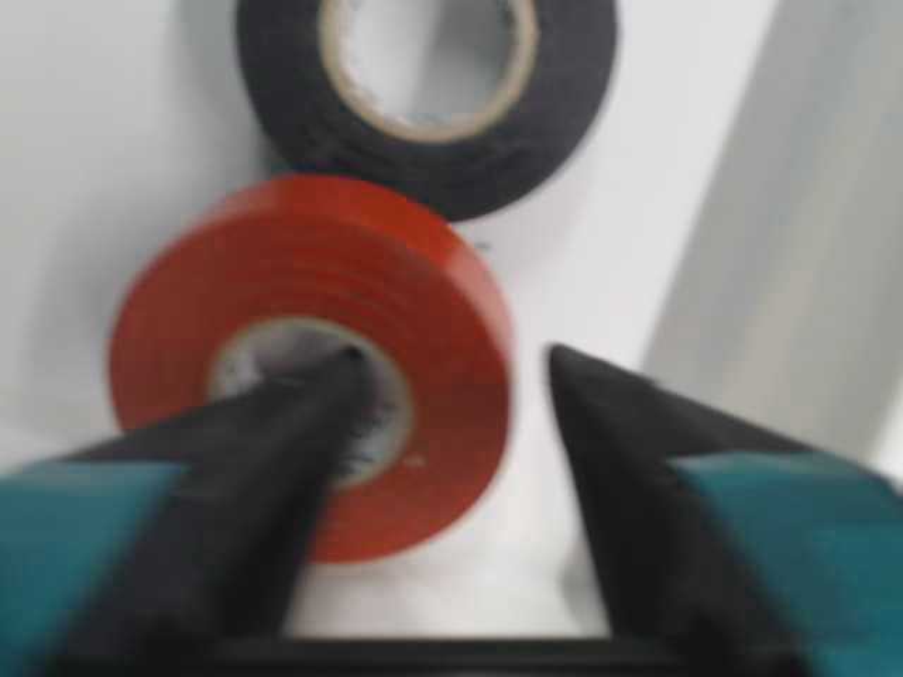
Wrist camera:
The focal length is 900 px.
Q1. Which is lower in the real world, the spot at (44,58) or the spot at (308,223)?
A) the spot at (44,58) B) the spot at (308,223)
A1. A)

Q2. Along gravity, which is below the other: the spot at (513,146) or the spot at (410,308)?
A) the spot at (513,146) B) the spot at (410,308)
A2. A)

